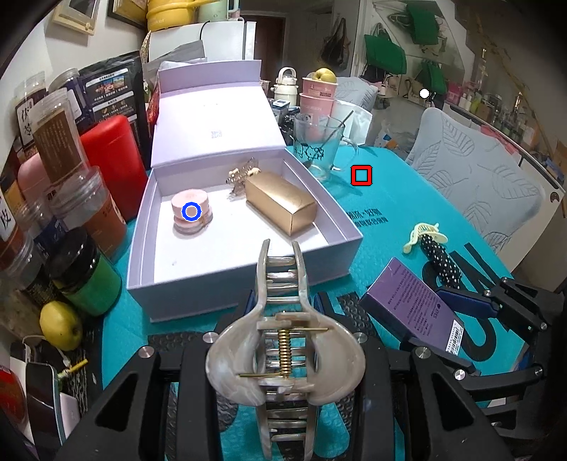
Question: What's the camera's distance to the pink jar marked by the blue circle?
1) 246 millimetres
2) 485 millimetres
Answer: 1) 246 millimetres

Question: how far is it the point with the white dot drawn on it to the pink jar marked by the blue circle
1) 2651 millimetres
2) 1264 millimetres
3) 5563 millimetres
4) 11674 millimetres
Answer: 1) 2651 millimetres

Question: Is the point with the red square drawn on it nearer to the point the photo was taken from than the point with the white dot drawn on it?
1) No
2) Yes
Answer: 2) Yes

